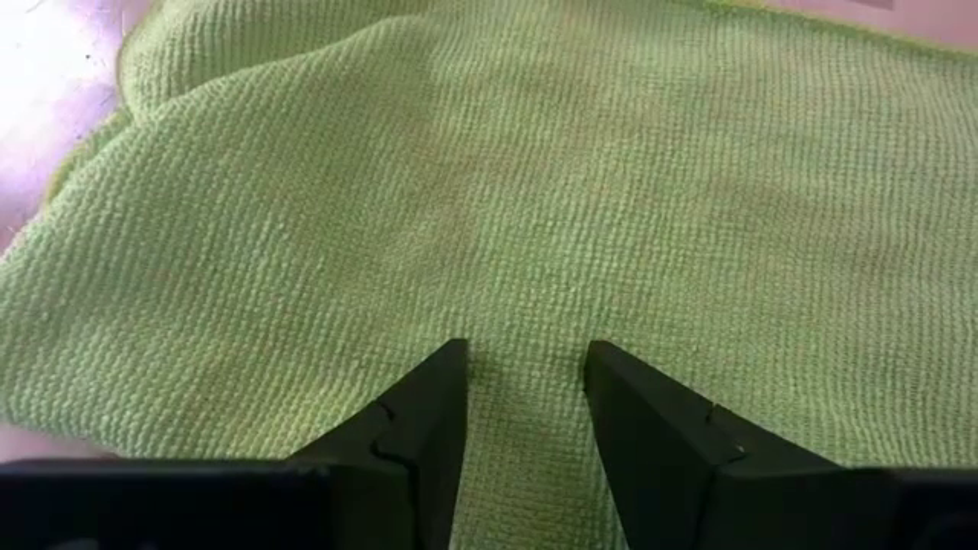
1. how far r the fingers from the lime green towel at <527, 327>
The lime green towel at <527, 327> is 9 millimeters away.
